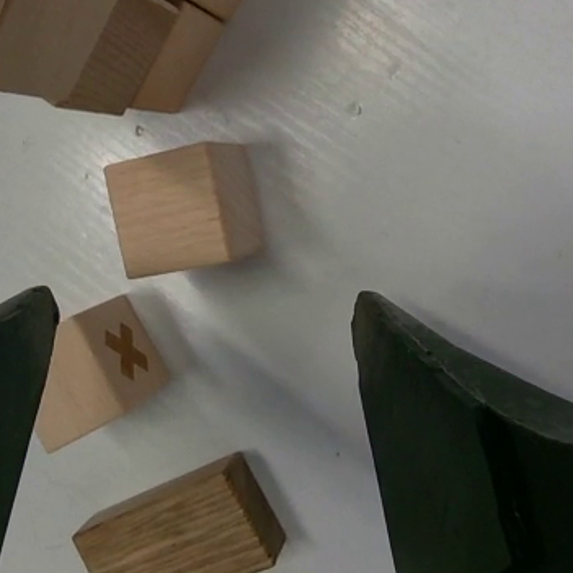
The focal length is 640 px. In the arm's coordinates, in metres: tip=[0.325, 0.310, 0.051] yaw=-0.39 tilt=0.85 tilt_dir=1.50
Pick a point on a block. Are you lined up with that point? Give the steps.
Block: pixel (204, 531)
Where the gripper would land if lowered vertically: (251, 281)
Offset right in the image: about -0.009 m
Offset up in the image: about -0.071 m
Image right, in the arm's axes = (cos(yaw), sin(yaw)) = (cos(-0.39), sin(-0.39)) = (0.925, -0.380)
Image up, in the arm's axes = (-sin(yaw), cos(yaw)) = (0.380, 0.925)
Move = offset right * image right + offset up * image up = -0.009 * (0.925, -0.380) + (-0.071) * (0.380, 0.925) = (-0.035, -0.062) m
New position = tip + move = (0.325, 0.310) + (-0.035, -0.062) = (0.290, 0.248) m
Length of the move = sqrt((-0.035)^2 + (-0.062)^2) = 0.071 m
Lined up (within 0.02 m)? 0.071 >= 0.02, so no
